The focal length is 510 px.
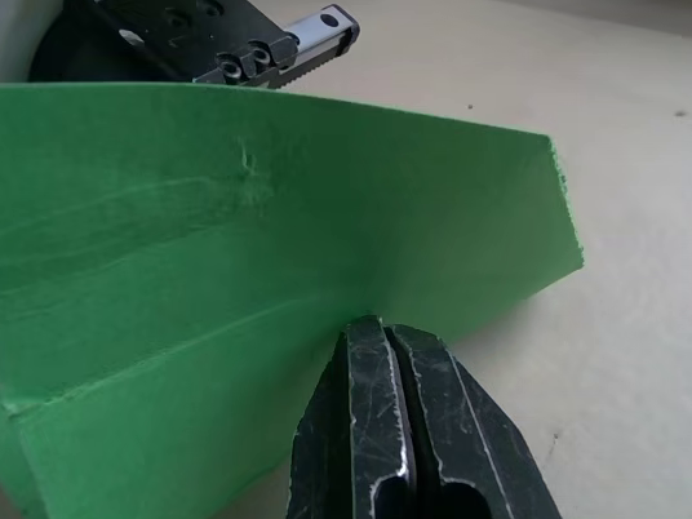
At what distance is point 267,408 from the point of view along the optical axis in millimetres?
95

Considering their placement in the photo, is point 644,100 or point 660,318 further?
point 644,100

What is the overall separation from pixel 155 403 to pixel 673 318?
124 mm

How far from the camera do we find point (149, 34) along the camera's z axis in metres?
0.109

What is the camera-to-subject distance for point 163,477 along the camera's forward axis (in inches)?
3.34

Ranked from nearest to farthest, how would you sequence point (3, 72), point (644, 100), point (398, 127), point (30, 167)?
point (30, 167) → point (398, 127) → point (3, 72) → point (644, 100)

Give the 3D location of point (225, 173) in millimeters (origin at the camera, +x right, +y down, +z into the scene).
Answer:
(-18, -13, 76)

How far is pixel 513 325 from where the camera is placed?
134 mm

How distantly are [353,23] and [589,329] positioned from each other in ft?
0.353

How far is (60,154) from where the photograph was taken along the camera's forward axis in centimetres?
6.3

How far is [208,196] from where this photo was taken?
7.6 centimetres

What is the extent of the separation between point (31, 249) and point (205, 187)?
24 millimetres

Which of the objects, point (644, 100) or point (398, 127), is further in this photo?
point (644, 100)

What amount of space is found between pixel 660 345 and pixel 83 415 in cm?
12.7

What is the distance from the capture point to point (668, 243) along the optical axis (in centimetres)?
14.5

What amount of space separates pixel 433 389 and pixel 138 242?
47mm

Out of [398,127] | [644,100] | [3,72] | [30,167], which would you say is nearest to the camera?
[30,167]

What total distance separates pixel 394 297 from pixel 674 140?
14.0cm

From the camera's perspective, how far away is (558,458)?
108 mm

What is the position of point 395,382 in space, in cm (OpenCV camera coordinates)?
(0.7, 1.8, 7.3)

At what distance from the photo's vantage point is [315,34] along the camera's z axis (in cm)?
13.8

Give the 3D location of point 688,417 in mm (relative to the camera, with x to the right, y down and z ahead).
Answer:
(76, 35, 109)
